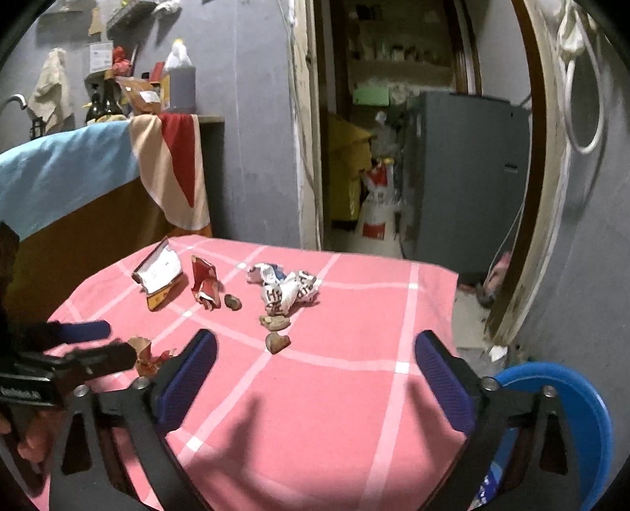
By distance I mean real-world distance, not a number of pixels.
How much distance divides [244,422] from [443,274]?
0.856 feet

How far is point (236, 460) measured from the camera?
0.10 metres

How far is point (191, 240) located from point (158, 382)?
357 mm

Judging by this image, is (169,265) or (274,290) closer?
(274,290)

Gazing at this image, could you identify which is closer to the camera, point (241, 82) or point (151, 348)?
point (151, 348)

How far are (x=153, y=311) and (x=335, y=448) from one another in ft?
0.76

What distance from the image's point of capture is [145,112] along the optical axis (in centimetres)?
45.1

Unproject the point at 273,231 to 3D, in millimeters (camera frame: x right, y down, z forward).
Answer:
(-122, -71, 705)

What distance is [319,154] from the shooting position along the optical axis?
2.026 ft

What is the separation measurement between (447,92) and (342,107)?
3.256ft

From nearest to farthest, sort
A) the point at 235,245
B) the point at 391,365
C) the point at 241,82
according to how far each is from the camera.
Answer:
the point at 391,365, the point at 235,245, the point at 241,82

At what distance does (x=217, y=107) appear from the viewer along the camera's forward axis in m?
0.56

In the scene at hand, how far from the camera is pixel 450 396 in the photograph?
0.07 metres

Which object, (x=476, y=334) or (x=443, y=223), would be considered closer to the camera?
(x=476, y=334)

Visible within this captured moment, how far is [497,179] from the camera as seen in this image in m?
0.75

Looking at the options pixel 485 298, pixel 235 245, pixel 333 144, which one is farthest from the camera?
pixel 333 144

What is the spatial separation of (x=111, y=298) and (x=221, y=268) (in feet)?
0.53

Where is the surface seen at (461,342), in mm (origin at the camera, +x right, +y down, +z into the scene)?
(540, 317, 751)

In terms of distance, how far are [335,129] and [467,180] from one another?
0.88 metres

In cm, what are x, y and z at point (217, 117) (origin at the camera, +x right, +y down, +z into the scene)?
(-26.2, -37.4, 55.2)

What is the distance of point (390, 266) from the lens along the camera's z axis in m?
0.28

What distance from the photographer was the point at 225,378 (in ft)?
0.52

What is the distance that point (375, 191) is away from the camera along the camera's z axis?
56.21 inches
